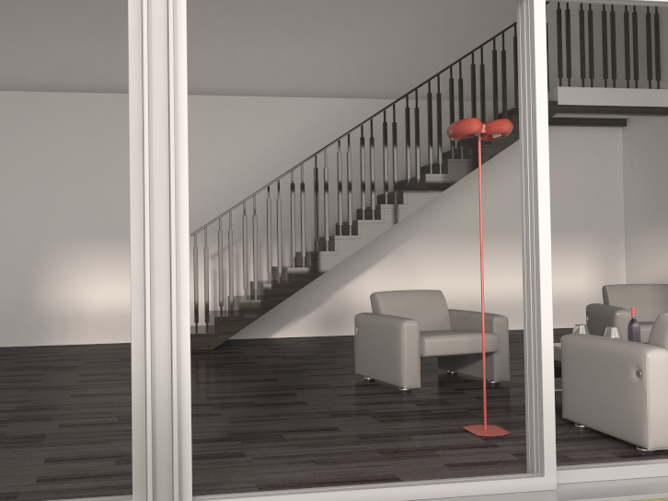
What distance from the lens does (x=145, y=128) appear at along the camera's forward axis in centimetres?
308

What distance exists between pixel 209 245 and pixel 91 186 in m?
1.58

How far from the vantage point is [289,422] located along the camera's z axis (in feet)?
16.5

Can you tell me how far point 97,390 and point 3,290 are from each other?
369 cm

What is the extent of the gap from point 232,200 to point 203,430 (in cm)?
545

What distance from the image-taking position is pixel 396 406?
5.55m

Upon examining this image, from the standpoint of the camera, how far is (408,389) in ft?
20.3

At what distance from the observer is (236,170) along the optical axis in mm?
9981

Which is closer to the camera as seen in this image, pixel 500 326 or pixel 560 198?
pixel 500 326

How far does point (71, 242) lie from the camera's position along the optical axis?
9.48 metres

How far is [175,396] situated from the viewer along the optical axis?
10.2 feet

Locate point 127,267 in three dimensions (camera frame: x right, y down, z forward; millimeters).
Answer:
(-2477, 211, 9646)

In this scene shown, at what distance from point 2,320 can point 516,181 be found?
6.69 meters

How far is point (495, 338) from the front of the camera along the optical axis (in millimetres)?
6339

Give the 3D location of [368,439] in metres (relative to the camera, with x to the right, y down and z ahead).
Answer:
(0.19, 1.05, 4.58)

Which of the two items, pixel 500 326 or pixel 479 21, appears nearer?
pixel 500 326

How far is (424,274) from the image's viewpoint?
1058cm

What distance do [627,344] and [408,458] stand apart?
4.30ft

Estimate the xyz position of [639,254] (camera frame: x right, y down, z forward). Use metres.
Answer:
(3.99, 0.04, 10.98)

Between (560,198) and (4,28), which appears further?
(560,198)

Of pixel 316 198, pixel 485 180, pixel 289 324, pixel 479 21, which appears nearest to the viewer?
pixel 316 198

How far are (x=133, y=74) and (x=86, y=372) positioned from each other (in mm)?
4599

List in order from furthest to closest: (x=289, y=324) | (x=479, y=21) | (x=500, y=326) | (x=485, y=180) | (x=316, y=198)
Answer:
(x=479, y=21), (x=485, y=180), (x=289, y=324), (x=316, y=198), (x=500, y=326)
